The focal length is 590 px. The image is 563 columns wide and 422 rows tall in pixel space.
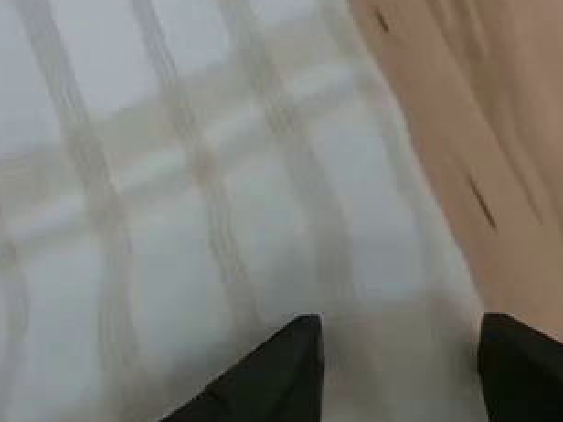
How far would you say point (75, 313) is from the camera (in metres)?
0.129

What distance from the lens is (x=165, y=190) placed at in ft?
0.431

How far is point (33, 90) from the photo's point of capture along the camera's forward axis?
13.5 cm

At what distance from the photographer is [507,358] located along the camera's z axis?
0.085 meters

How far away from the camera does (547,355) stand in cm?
8.0

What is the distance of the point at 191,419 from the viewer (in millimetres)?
65

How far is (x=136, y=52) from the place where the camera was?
135 millimetres

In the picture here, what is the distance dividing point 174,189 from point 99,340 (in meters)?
0.036

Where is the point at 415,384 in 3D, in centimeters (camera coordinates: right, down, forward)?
(2.9, 3.8, 12.6)

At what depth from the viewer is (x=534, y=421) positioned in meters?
0.076

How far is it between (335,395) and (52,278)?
0.216 feet

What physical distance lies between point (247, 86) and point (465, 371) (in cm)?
7.9

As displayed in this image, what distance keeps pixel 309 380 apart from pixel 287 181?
0.179 ft

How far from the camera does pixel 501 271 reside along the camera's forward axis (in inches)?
5.16

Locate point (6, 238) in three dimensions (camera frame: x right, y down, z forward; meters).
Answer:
(-0.059, 0.006, 0.132)

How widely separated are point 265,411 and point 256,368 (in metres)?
0.013

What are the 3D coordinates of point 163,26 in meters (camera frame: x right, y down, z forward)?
(-0.026, -0.041, 0.135)

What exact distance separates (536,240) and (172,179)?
0.274ft
